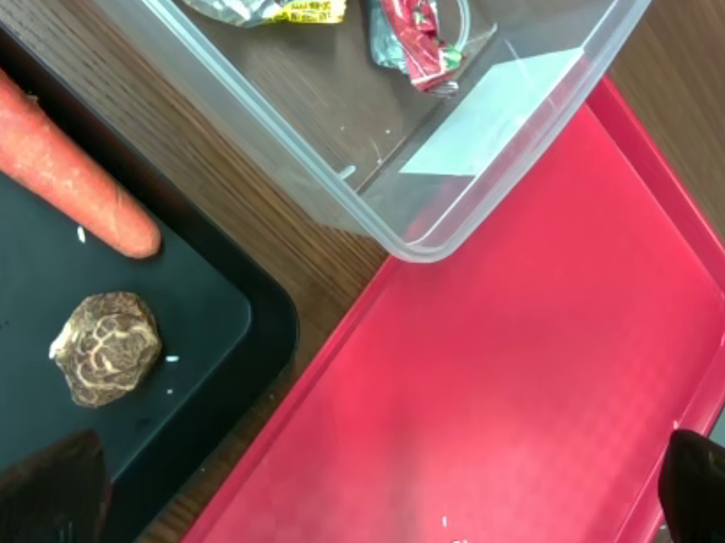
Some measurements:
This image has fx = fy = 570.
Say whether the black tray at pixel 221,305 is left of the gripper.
yes
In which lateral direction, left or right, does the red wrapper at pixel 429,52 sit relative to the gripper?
right
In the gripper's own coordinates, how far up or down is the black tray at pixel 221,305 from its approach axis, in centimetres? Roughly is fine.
down 7 centimetres
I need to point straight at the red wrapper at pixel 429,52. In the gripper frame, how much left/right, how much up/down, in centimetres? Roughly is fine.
right 2 centimetres, up 4 centimetres
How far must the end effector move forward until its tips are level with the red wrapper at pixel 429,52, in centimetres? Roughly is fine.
~23 centimetres
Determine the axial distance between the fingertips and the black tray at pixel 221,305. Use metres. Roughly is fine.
~0.16 metres
